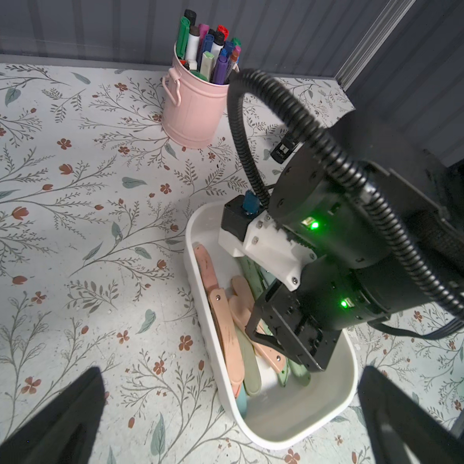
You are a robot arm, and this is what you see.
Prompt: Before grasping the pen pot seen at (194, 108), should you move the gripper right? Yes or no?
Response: no

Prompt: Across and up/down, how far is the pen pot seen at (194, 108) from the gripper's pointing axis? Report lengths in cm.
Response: 5.0 centimetres left / 6.8 centimetres up

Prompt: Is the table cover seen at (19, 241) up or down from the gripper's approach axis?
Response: down

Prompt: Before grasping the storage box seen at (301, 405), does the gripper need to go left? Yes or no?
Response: no

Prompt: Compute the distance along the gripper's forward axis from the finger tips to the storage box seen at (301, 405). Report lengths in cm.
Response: ~11.5 centimetres

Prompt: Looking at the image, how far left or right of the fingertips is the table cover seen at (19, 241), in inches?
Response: 9.0 inches left

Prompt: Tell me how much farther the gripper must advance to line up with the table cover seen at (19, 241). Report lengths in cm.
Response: ~18.5 centimetres

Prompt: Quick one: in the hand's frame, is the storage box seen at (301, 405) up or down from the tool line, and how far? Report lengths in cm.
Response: 20.6 centimetres down

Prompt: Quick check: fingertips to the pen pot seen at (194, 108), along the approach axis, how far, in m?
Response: ~0.342 metres

